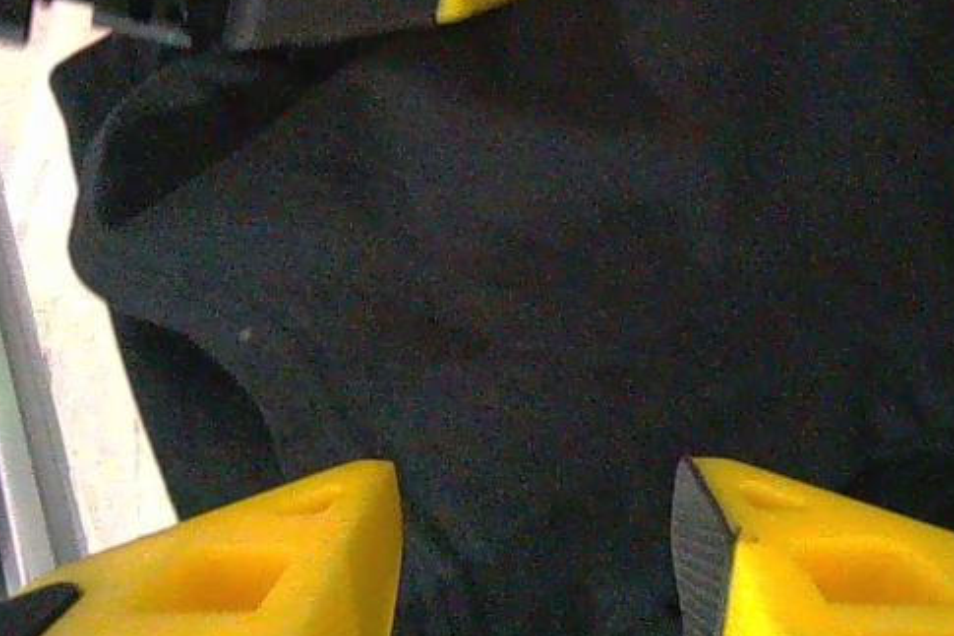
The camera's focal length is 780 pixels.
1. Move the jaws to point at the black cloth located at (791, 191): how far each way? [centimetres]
right by 4.7 centimetres / up by 1.3 centimetres
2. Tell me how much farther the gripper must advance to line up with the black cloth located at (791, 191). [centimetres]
6.1 centimetres
